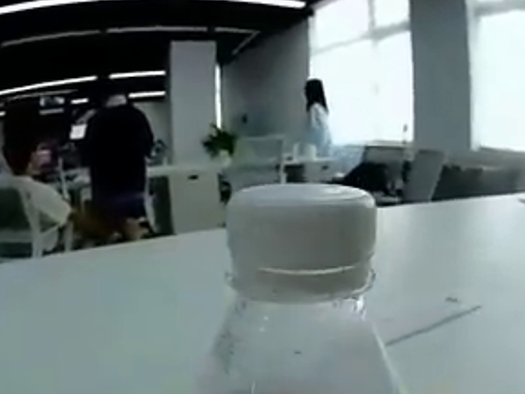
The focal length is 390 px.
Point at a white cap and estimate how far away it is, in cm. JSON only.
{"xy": [299, 238], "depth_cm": 7.2}
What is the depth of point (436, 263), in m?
0.634
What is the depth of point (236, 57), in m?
6.048
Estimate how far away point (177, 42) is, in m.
4.867
